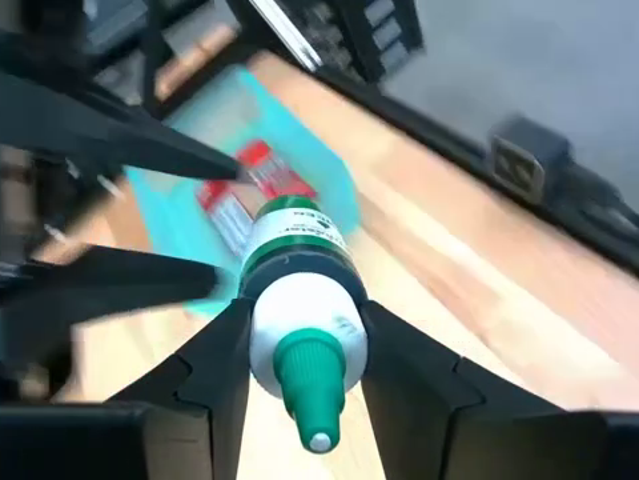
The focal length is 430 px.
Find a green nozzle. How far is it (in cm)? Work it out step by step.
Pixel: (308, 352)
Edges: (300, 331), (333, 446)
Size in pixels = √((333 - 300)² + (446 - 331)²) = 120 px
Real size ≈ 2.3 cm
Distance = focal length × real size / size in pixels = 430 × 2.3 / 120 = 8.2 cm
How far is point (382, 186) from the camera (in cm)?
40.8
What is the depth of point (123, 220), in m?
0.586
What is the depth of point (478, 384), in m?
0.064
